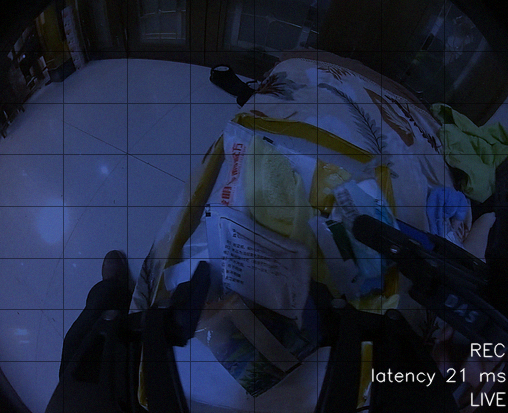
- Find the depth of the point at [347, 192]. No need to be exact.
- 13 centimeters
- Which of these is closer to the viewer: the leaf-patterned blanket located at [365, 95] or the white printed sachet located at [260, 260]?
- The white printed sachet
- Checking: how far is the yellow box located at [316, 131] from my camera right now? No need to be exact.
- 18 centimeters
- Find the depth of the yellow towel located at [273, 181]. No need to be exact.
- 14 centimeters
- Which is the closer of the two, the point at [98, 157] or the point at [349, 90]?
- The point at [349, 90]
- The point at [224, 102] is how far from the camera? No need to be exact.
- 83 centimeters
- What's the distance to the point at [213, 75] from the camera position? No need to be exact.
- 79 centimeters
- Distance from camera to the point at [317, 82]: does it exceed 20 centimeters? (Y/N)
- Y
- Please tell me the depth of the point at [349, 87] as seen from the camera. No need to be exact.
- 30 centimeters
